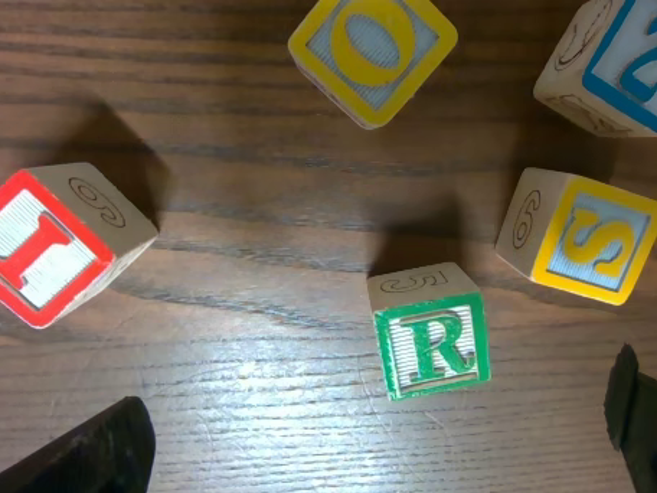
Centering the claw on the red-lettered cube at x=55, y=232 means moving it 7.6 centimetres to the left and 3.0 centimetres up.
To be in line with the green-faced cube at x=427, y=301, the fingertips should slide 1.5 centimetres to the right.
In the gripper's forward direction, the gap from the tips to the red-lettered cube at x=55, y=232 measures 3.2 centimetres.
